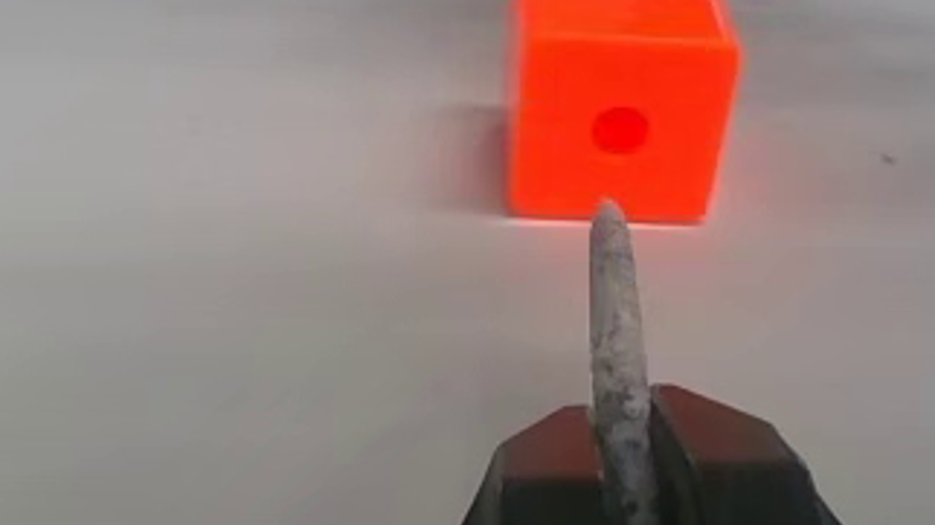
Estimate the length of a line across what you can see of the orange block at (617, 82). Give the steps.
True size ~ 2.9 cm
Opposite edges: (509, 78), (735, 88)
Size in the image = sqrt((735 - 509)**2 + (88 - 78)**2) = 226 px
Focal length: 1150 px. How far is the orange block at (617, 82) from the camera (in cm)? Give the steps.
Depth = focal length * true size / size in the image = 1150 * 2.9 / 226 = 14.8 cm
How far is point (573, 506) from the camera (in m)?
0.074
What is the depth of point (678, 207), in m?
0.161
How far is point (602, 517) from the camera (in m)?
0.073
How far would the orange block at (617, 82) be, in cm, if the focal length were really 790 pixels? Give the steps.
Depth = focal length * true size / size in the image = 790 * 2.9 / 226 = 10.1 cm
